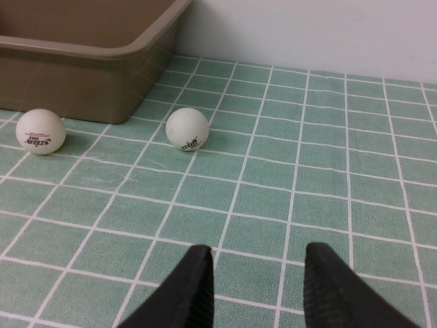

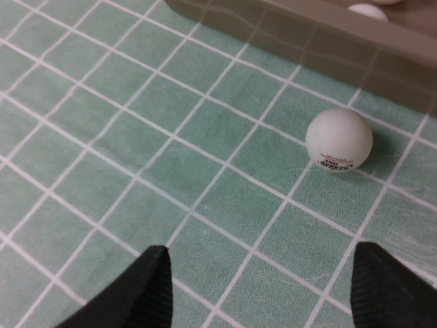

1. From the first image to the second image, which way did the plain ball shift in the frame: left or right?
Right
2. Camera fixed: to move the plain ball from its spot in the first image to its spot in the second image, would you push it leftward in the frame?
No
